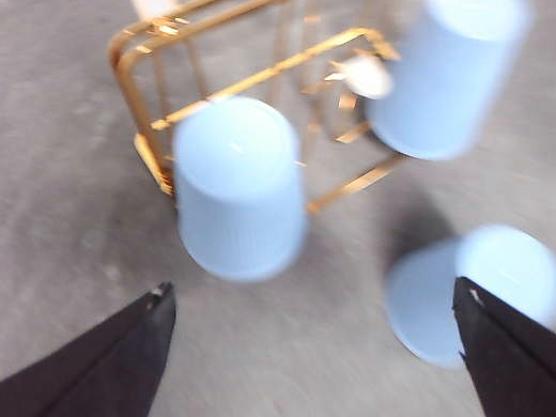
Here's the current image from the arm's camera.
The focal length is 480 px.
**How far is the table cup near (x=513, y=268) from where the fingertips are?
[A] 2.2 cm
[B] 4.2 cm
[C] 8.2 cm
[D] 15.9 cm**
D

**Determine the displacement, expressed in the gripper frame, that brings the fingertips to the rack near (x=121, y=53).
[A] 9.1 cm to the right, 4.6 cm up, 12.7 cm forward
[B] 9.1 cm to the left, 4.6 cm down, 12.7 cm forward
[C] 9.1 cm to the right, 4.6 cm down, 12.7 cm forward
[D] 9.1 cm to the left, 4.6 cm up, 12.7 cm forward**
D

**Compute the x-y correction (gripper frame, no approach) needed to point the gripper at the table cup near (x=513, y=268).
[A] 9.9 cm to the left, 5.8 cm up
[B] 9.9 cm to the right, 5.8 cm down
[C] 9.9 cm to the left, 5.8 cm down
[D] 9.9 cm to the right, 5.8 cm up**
B

